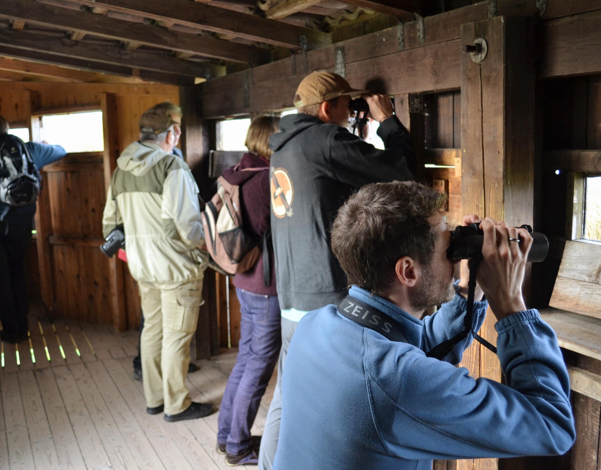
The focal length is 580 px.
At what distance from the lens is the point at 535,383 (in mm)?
1124

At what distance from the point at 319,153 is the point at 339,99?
0.99 ft

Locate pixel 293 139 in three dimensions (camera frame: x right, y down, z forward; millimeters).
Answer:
(-26, -379, 2299)

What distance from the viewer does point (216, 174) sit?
419 cm

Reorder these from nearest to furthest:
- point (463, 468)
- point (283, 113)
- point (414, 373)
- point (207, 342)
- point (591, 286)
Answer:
point (414, 373) → point (591, 286) → point (463, 468) → point (283, 113) → point (207, 342)

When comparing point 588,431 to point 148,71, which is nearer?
point 588,431

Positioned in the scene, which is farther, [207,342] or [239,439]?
[207,342]

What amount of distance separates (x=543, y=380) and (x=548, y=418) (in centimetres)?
7

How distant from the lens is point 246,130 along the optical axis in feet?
12.7

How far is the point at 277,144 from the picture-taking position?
240cm

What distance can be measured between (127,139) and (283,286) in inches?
126

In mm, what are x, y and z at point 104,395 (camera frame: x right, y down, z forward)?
(-1299, 1062, 3836)

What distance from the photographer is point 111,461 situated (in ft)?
9.91

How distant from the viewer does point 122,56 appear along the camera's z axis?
154 inches

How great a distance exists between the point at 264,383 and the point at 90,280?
10.3ft

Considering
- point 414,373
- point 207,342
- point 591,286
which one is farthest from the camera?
point 207,342

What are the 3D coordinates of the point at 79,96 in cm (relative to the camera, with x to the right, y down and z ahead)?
(-202, -127, 529)

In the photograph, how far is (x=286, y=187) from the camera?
2373mm

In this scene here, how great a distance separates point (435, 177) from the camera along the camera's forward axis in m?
2.39

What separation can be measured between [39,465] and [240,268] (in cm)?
147

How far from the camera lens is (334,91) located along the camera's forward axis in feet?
7.46

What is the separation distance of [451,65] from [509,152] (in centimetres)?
46

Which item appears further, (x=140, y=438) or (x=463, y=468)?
(x=140, y=438)
